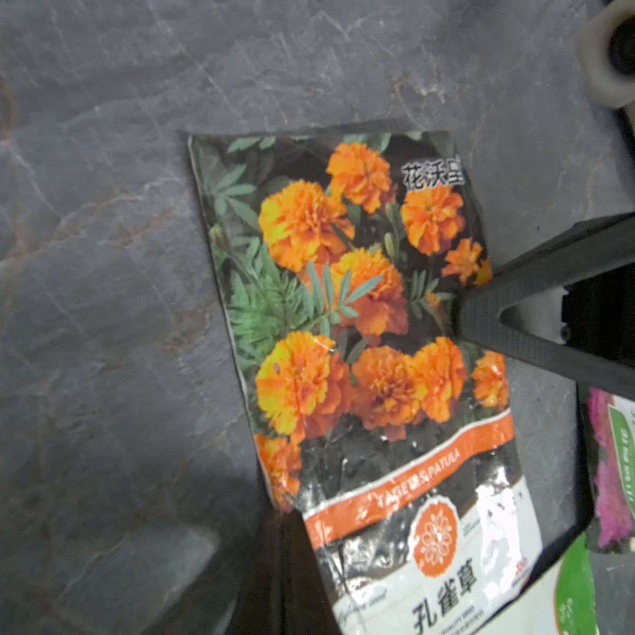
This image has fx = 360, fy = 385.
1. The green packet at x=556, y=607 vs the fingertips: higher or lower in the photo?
lower
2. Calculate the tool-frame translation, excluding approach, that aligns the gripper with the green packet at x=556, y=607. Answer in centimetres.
right by 12.9; down by 9.8
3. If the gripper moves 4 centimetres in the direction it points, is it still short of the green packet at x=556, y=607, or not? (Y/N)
N
